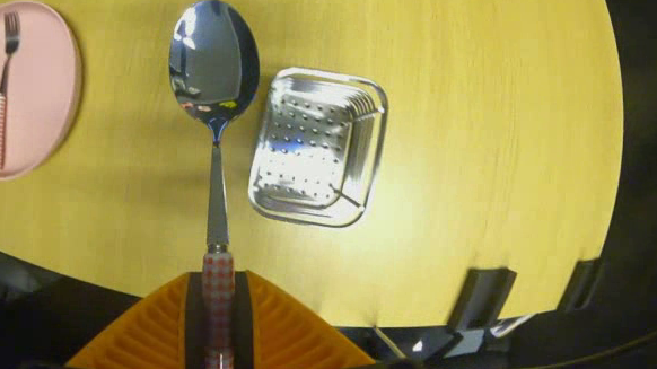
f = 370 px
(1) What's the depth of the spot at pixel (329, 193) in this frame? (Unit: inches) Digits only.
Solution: 12.3
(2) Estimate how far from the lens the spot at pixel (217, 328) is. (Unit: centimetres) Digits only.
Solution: 12.0
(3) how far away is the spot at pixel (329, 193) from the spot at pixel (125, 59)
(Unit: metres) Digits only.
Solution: 0.235
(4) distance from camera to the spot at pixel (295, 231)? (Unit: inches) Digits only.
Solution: 12.8
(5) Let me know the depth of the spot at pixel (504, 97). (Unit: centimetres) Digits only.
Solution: 33.8
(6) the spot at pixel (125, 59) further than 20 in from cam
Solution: no
